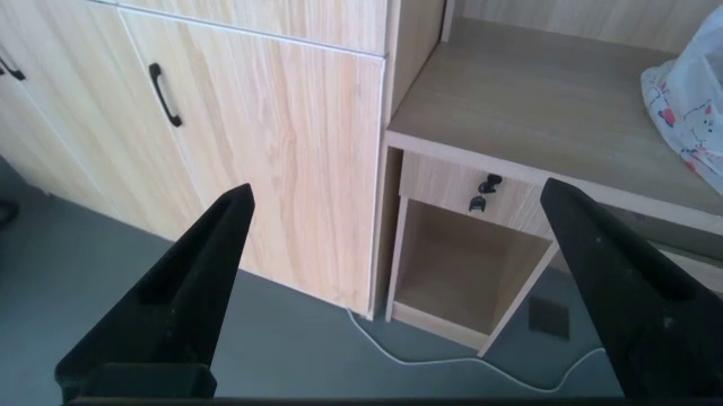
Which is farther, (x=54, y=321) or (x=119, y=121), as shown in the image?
(x=54, y=321)

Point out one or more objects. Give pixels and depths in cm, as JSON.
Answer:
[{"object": "bag", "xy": [689, 102], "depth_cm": 50.9}]

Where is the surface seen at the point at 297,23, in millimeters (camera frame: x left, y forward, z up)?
(84, 485, 265)

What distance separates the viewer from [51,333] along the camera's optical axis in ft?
3.63

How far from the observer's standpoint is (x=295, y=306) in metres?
1.15

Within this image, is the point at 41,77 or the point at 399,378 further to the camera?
the point at 399,378

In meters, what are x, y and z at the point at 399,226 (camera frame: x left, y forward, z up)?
(-0.079, 0.759, -0.013)

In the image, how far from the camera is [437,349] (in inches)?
42.22

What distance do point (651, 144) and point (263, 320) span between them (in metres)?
1.02

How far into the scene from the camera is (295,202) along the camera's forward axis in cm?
78.0

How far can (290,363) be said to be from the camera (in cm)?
104.6

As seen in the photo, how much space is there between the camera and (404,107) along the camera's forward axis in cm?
59.7

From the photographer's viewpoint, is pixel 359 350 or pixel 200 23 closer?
pixel 200 23

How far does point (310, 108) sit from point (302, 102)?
16 millimetres

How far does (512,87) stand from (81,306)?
1351 mm

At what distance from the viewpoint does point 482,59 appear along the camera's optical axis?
0.70 metres

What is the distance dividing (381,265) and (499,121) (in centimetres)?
44.6

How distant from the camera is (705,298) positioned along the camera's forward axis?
0.256 ft
